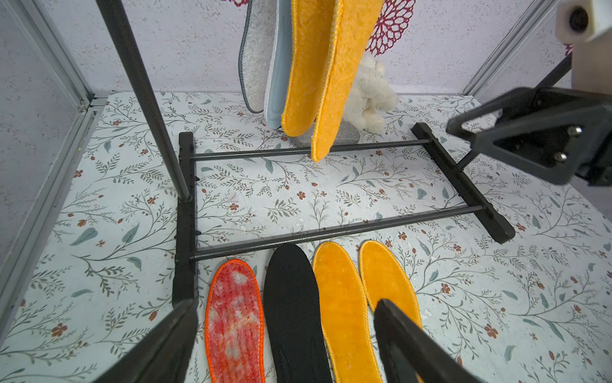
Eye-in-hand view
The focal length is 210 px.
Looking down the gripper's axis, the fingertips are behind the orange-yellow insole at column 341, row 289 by 15.2 cm.
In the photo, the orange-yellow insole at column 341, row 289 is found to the right of the gripper.
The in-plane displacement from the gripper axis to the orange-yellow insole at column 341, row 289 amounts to 7.2 cm right and 17.2 cm down.
